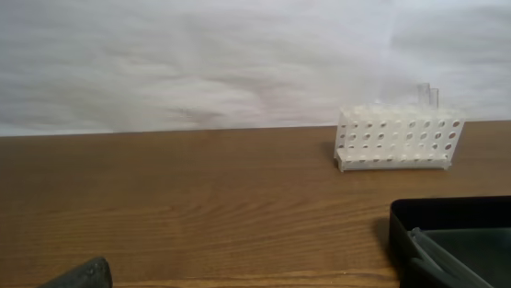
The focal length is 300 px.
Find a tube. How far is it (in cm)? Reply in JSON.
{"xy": [444, 262], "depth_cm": 31.4}
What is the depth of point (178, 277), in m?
0.314
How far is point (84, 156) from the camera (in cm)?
54.7
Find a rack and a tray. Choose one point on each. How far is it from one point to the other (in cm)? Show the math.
Rack: at (398, 138), depth: about 45.8 cm
Tray: at (481, 211), depth: about 35.0 cm
Offset in the image plane: about 10.7 cm
Depth offset = 45.8 - 35.0 = 10.8 cm
Total distance = sqrt(offset in the image plane^2 + depth offset^2) = sqrt(10.7^2 + 10.8^2) = 15.2 cm
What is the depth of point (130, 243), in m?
0.357
